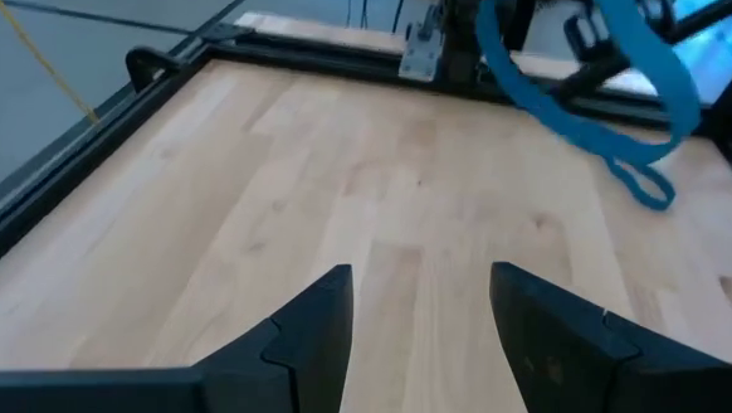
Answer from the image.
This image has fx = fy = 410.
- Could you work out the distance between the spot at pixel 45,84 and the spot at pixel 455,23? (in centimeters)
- 230.4 cm
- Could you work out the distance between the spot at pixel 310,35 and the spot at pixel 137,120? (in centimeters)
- 29.4 cm
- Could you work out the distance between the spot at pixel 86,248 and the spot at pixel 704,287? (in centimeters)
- 55.5 cm
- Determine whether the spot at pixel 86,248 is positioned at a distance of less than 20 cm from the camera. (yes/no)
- no
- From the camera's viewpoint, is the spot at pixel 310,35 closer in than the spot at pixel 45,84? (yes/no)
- yes
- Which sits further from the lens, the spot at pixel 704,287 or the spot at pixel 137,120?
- the spot at pixel 137,120
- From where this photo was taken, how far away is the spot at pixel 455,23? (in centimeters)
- 51.9 cm
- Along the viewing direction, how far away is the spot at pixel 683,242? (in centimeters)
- 39.7 cm
